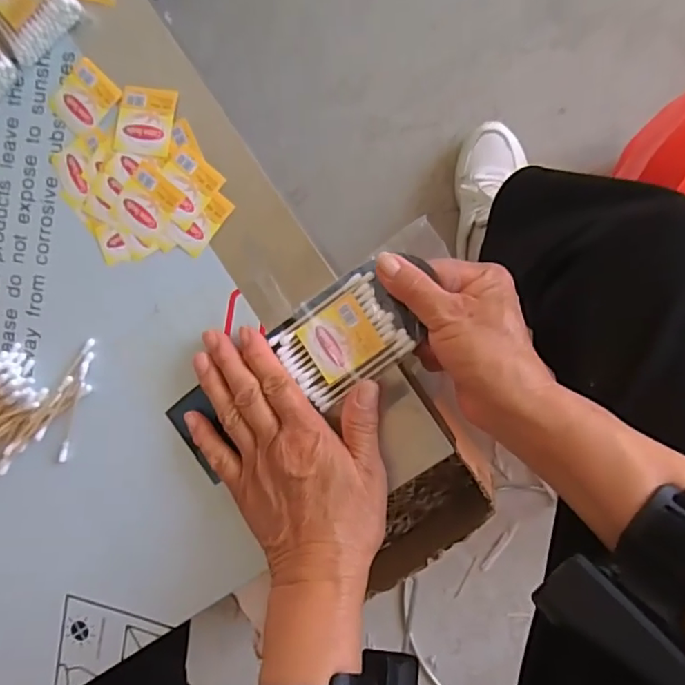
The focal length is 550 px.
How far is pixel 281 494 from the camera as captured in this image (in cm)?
31.9

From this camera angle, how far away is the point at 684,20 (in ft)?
2.27

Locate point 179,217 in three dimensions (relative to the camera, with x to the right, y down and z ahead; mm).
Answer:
(-106, -81, 360)

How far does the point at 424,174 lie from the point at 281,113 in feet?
0.78

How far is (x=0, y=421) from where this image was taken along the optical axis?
0.39 m

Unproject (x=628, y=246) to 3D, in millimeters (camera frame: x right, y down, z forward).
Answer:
(160, -54, 309)

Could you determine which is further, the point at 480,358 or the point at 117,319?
the point at 117,319

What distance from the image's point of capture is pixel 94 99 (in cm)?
36.7

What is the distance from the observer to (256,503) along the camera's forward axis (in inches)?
12.99

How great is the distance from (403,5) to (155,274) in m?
0.63

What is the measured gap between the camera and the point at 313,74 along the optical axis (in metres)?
0.81

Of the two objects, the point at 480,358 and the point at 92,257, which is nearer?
the point at 480,358

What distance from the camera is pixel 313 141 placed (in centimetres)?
80.7

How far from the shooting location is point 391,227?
2.603 feet

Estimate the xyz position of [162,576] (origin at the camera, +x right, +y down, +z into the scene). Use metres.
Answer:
(-0.123, 0.160, 0.378)

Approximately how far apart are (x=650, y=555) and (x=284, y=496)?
7.28 inches

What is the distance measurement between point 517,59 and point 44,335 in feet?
2.28

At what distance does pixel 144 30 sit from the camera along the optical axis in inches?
14.06

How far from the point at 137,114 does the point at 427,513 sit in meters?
0.62

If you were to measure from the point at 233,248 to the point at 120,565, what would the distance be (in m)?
0.23

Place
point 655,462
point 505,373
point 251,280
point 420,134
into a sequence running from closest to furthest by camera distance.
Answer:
point 655,462
point 505,373
point 251,280
point 420,134

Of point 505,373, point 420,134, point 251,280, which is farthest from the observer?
point 420,134

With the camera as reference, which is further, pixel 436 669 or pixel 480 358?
pixel 436 669
